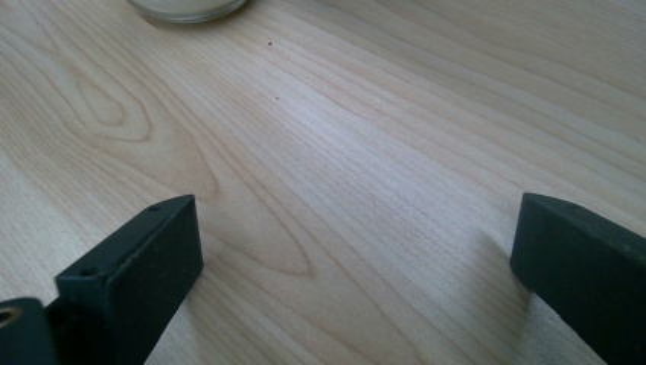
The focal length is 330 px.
Prompt: What's the z-distance of the point at column 453, row 189 from the camera?
[1] 10cm
[2] 22cm
Response: 1

Prompt: Is the camera closer to the point at column 422, row 49 than to the point at column 428, row 221?
[1] Yes
[2] No
Response: 2

Prompt: Checking: how far is the point at column 252, row 181 from my camera right now?
[1] 17cm
[2] 11cm
[3] 4cm
[4] 7cm
Response: 2

Prompt: Depth reading at the point at column 503, row 131?
[1] 11cm
[2] 5cm
Response: 1

Prompt: how far away is the point at column 503, row 131 from the point at column 453, row 189
[1] 3cm
[2] 2cm
[3] 6cm
Response: 1

Prompt: From the point at column 252, row 181, how far is the point at column 428, row 221?
[1] 6cm
[2] 11cm
Response: 1

Prompt: If I'm looking through this camera, how far away is the point at column 101, row 63?
[1] 13cm
[2] 26cm
Response: 1

Prompt: Can you measure the point at column 101, row 63 to the point at column 422, row 49?
[1] 7cm
[2] 13cm
Response: 2

